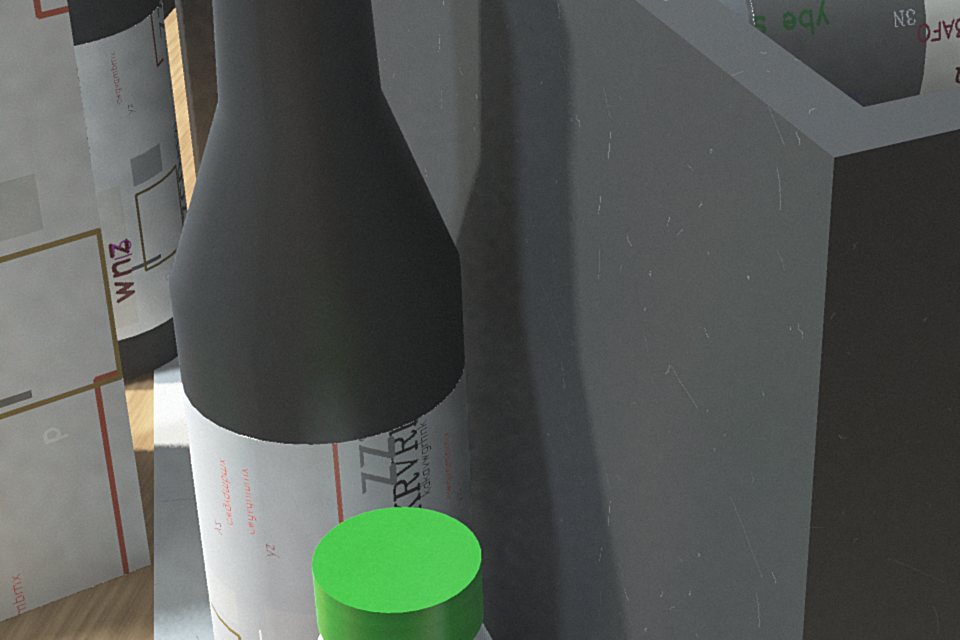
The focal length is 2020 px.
> Say the depth of the spot at (81,338). Measure in cm. Leave out the unit.
51.5
> Could you estimate how far the spot at (109,468) is from the camera, in cm? Leave out the unit.
53.8
> What depth would a depth sensor at the camera report for the spot at (486,277), in cm? Leave out the unit.
42.3
> Give me the depth of the spot at (902,7). Measure in cm. Leave out the unit.
38.7
> Is the spot at (305,574) less than 80cm out from the lens?
Yes.
